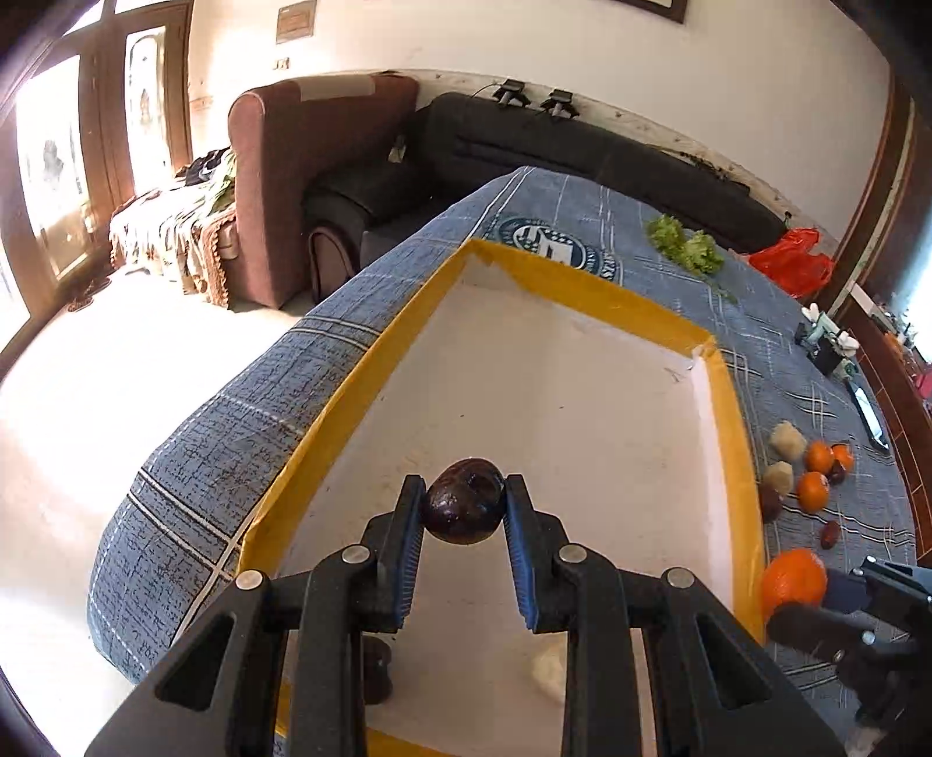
| width across the dark maroon round fruit at <464, 505> | 0.023 meters |
| depth at the blue checked bedspread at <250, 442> | 0.158 meters |
| distance camera to the dark maroon round fruit at <464, 505> | 0.098 meters |
